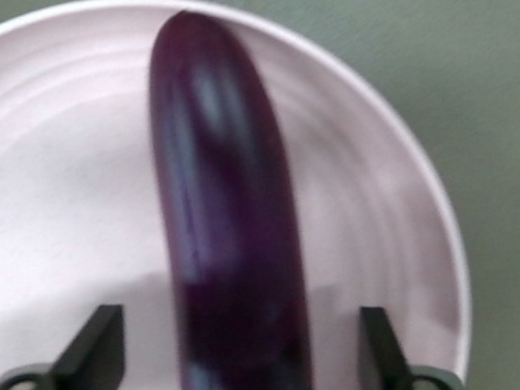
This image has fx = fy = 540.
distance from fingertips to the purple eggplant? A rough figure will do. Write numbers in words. four centimetres
